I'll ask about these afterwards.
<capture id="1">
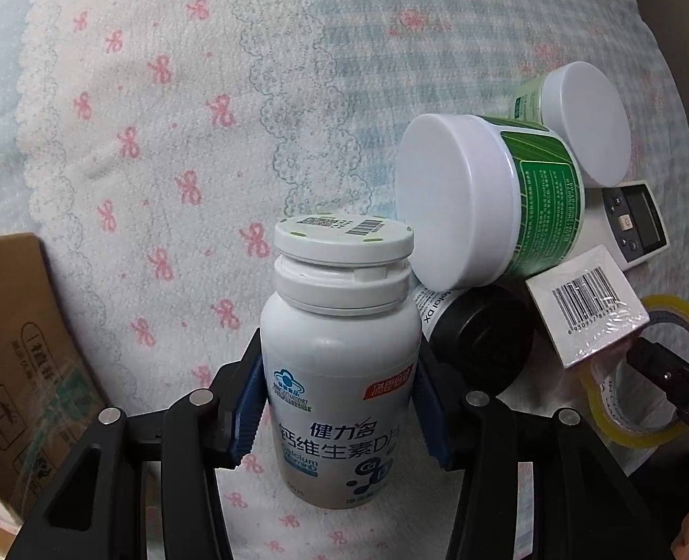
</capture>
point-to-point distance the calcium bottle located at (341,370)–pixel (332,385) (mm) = 5
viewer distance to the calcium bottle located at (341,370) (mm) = 79
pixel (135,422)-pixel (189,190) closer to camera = pixel (135,422)
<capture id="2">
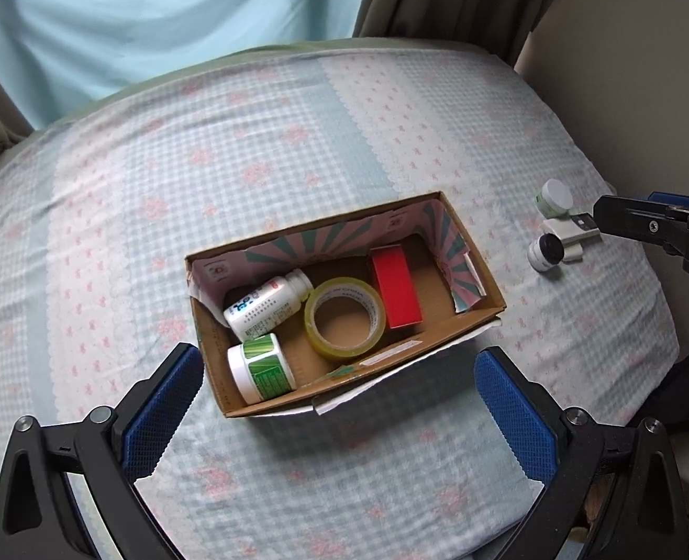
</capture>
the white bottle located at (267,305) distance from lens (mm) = 356
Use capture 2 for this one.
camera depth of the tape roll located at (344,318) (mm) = 400
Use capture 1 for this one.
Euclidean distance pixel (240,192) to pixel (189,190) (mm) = 25
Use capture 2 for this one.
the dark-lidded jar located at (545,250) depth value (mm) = 436
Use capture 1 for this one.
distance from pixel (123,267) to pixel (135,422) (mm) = 98
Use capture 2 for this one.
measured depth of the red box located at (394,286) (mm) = 386
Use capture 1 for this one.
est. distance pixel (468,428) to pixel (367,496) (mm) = 63
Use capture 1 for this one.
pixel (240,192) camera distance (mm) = 140
